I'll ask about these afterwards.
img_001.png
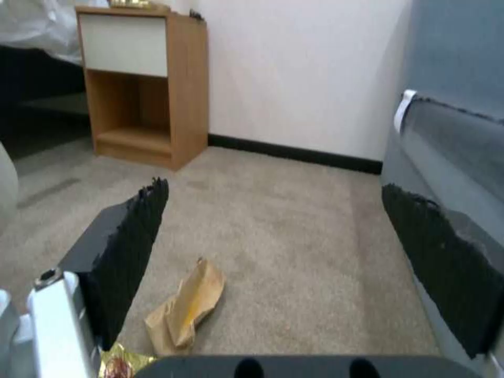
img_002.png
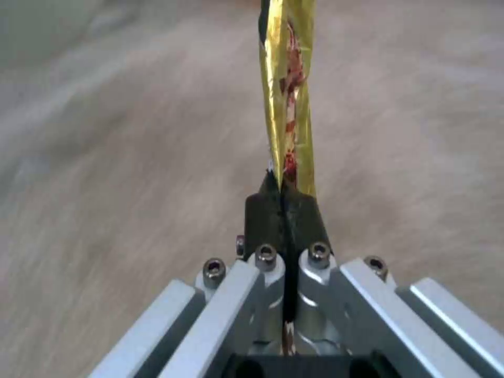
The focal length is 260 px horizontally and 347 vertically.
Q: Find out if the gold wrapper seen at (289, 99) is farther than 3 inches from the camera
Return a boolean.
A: true
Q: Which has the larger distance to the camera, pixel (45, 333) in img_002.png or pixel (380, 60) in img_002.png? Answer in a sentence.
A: That's pixel (380, 60) in img_002.png.
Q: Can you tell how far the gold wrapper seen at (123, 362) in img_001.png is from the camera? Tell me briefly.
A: Roughly 15.6 inches from the viewpoint.
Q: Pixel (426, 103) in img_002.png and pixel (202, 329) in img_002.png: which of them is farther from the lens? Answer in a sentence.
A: It would be pixel (426, 103) in img_002.png.
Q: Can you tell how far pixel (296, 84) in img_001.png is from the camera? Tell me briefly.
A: About 45.8 inches from the camera.
